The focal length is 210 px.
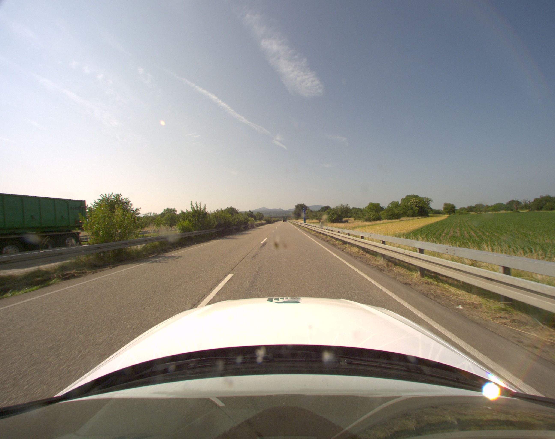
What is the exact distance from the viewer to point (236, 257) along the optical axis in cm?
856

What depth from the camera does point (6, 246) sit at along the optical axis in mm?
10101

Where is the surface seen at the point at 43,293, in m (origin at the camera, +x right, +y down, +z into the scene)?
(-5.17, 1.62, 4.51)

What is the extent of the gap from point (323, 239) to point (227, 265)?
10.3 meters

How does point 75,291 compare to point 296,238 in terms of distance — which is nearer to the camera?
point 75,291

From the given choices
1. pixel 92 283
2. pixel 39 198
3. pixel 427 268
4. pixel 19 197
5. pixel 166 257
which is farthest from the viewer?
pixel 39 198

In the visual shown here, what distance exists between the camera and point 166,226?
13792 mm

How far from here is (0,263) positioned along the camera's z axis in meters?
5.17

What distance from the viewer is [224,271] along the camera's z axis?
627 centimetres

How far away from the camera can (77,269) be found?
6984 millimetres

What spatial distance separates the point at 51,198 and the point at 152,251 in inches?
297

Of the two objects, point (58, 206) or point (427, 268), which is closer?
point (427, 268)

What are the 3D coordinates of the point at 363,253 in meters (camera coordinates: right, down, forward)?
(3.60, 1.52, 9.07)

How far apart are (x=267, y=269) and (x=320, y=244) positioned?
694 centimetres

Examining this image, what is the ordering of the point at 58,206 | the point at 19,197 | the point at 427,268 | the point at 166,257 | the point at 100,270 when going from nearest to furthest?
the point at 427,268, the point at 100,270, the point at 166,257, the point at 19,197, the point at 58,206

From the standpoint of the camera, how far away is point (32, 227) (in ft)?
36.9

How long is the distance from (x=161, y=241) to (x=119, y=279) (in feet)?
23.7

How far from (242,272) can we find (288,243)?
24.0ft

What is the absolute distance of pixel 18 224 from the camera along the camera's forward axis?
10673 mm

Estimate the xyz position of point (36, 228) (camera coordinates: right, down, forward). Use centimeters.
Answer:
(-1374, 57, 1163)

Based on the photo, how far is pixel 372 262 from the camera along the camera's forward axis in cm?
728

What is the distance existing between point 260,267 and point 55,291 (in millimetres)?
4790

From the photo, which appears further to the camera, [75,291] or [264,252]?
[264,252]
